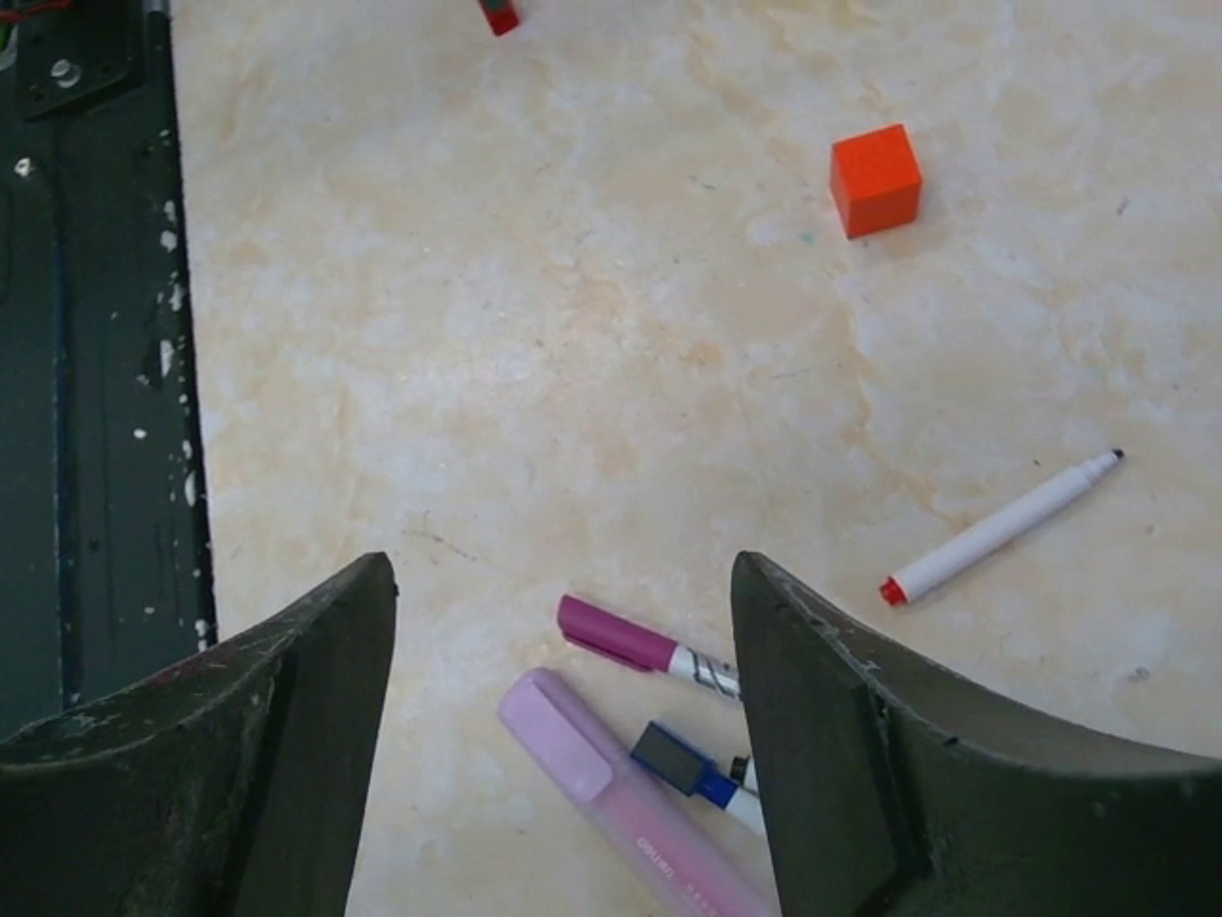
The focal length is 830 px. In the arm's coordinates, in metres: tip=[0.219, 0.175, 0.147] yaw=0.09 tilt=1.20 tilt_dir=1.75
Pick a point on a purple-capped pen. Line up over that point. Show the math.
Purple-capped pen: pixel (644, 646)
Where the gripper would land: (654, 649)
Gap right in the picture ≈ -0.003 m
Gap up in the picture ≈ 0.001 m
Picture right, in the arm's axes = (cos(yaw), sin(yaw)) = (cos(0.09), sin(0.09)) = (0.996, 0.090)
Picture up, in the arm's axes = (-sin(yaw), cos(yaw)) = (-0.090, 0.996)
Move = gap right × picture right + gap up × picture up = -0.003 × (0.996, 0.090) + 0.001 × (-0.090, 0.996) = (-0.003, 0.001) m
New position = tip + move = (0.219, 0.175) + (-0.003, 0.001) = (0.216, 0.176) m
Length of the move = √((-0.003)² + 0.001²) = 0.003 m
Lined up already (within 0.02 m)? 0.003 < 0.02, so yes
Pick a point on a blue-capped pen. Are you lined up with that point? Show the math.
Blue-capped pen: pixel (688, 765)
Where the gripper would land: (654, 649)
Gap right in the picture ≈ 0.010 m
Gap up in the picture ≈ -0.035 m
Picture right, in the arm's axes = (cos(yaw), sin(yaw)) = (cos(0.09), sin(0.09)) = (0.996, 0.090)
Picture up, in the arm's axes = (-sin(yaw), cos(yaw)) = (-0.090, 0.996)
Move = gap right × picture right + gap up × picture up = 0.010 × (0.996, 0.090) + (-0.035) × (-0.090, 0.996) = (0.013, -0.034) m
New position = tip + move = (0.219, 0.175) + (0.013, -0.034) = (0.232, 0.141) m
Length of the move = √(0.013² + (-0.034)²) = 0.036 m
Lined up (within 0.02 m)? 0.036 ≥ 0.02, so no
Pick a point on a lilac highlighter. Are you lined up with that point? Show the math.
Lilac highlighter: pixel (615, 784)
Where the gripper would land: (654, 649)
Gap right in the picture ≈ -0.013 m
Gap up in the picture ≈ -0.041 m
Picture right, in the arm's axes = (cos(yaw), sin(yaw)) = (cos(0.09), sin(0.09)) = (0.996, 0.090)
Picture up, in the arm's axes = (-sin(yaw), cos(yaw)) = (-0.090, 0.996)
Move = gap right × picture right + gap up × picture up = -0.013 × (0.996, 0.090) + (-0.041) × (-0.090, 0.996) = (-0.009, -0.042) m
New position = tip + move = (0.219, 0.175) + (-0.009, -0.042) = (0.210, 0.133) m
Length of the move = √((-0.009)² + (-0.042)²) = 0.043 m
Lined up (within 0.02 m)? 0.043 ≥ 0.02, so no
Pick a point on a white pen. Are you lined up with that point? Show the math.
White pen: pixel (997, 530)
Where the gripper would land: (654, 649)
Gap right in the picture ≈ 0.108 m
Gap up in the picture ≈ 0.033 m
Picture right, in the arm's axes = (cos(yaw), sin(yaw)) = (cos(0.09), sin(0.09)) = (0.996, 0.090)
Picture up, in the arm's axes = (-sin(yaw), cos(yaw)) = (-0.090, 0.996)
Move = gap right × picture right + gap up × picture up = 0.108 × (0.996, 0.090) + 0.033 × (-0.090, 0.996) = (0.105, 0.043) m
New position = tip + move = (0.219, 0.175) + (0.105, 0.043) = (0.324, 0.218) m
Length of the move = √(0.105² + 0.043²) = 0.113 m
Lined up (within 0.02 m)? 0.113 ≥ 0.02, so no
